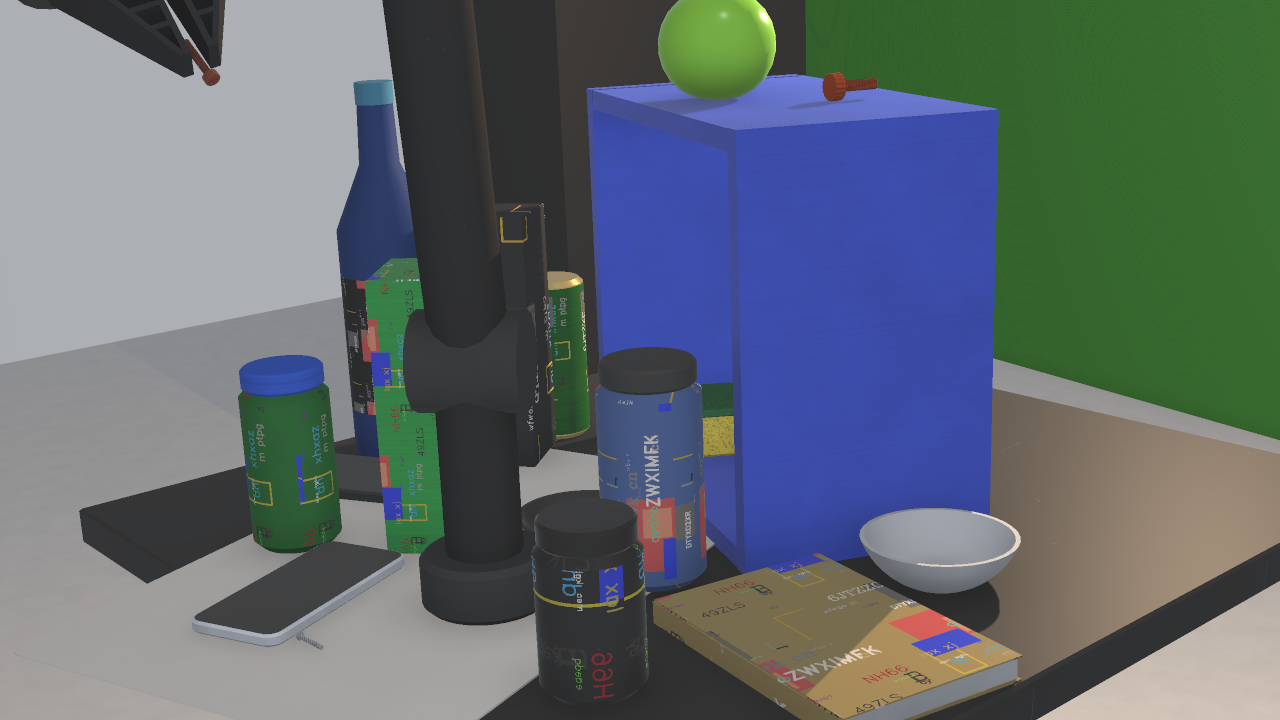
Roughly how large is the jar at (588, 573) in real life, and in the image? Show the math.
Actual span ≈ 11.2 cm
Edges: (585, 498), (594, 706)
Span in the image = sqrt((594 - 585)^2 + (706 - 498)^2) = 208 px
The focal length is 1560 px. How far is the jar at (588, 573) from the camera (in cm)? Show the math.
Distance from the camera = focal length * actual span / span in the image = 1560 * 11.2 / 208 = 84.0 cm
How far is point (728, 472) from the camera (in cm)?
116.8
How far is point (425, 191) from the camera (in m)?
0.878
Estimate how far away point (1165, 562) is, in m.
1.011
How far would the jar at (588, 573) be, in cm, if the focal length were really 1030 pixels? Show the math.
Distance from the camera = focal length * actual span / span in the image = 1030 * 11.2 / 208 = 55.5 cm
